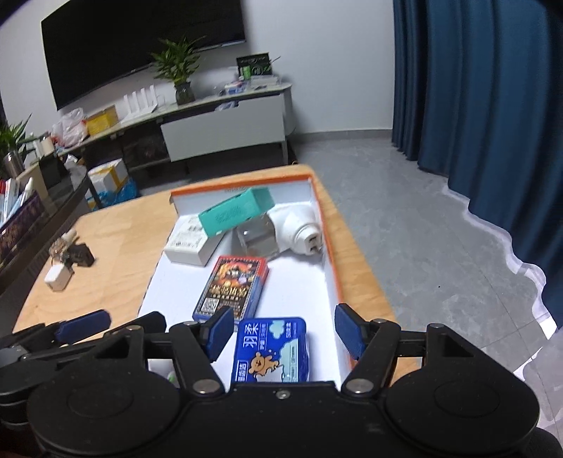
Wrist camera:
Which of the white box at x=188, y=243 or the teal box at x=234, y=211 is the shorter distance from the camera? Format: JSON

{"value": "teal box"}

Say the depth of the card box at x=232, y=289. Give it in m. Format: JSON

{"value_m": 0.264}

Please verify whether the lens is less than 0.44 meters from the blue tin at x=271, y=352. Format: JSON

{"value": true}

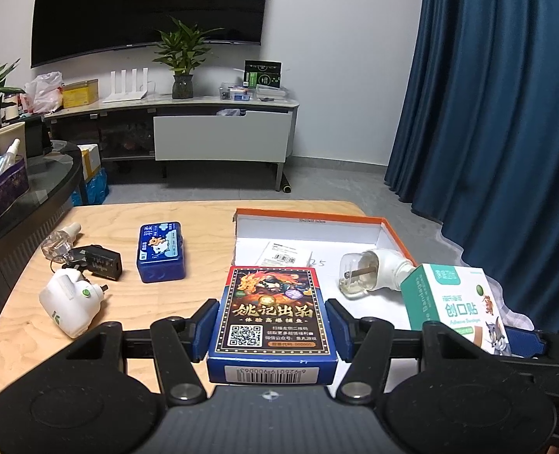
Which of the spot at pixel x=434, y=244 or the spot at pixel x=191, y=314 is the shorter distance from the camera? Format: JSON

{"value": "spot at pixel x=191, y=314"}

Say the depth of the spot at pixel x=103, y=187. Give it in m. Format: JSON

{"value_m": 1.205}

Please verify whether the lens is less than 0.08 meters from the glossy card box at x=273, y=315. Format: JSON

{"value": false}

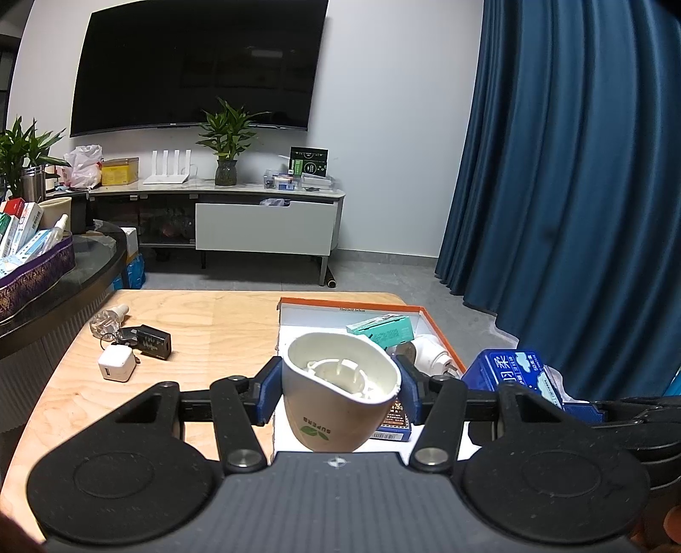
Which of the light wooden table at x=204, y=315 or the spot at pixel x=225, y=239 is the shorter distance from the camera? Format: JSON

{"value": "light wooden table at x=204, y=315"}

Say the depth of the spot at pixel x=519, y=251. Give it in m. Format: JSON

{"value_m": 1.292}

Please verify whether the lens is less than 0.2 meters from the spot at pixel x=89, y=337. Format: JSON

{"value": false}

